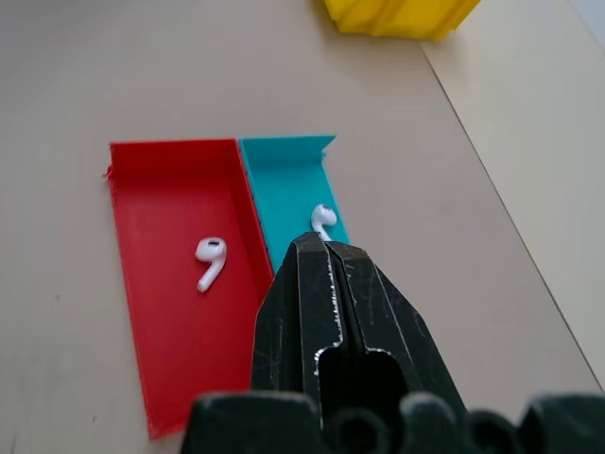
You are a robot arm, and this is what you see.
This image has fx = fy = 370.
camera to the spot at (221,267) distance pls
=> Roughly 0.220 m.
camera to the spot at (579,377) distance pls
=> Roughly 0.298 m.
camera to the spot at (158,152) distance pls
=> Roughly 0.214 m.
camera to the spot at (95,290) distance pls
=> Roughly 0.199 m.
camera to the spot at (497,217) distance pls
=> Roughly 0.344 m.
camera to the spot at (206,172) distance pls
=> Roughly 0.241 m.
